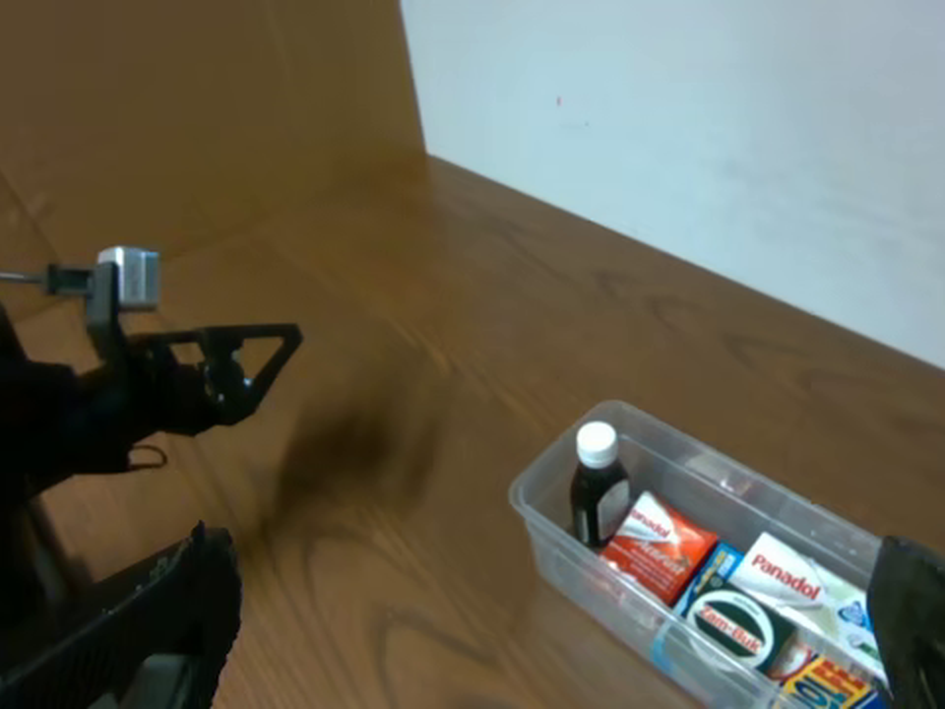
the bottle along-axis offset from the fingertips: 34 centimetres
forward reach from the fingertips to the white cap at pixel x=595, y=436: 34 centimetres
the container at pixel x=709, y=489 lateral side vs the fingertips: right
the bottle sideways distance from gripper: 4 centimetres to the right
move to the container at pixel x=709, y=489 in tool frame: 12 centimetres to the right; 24 centimetres down; 35 centimetres forward
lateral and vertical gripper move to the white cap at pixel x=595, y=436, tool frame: 3 centimetres to the right; 19 centimetres down
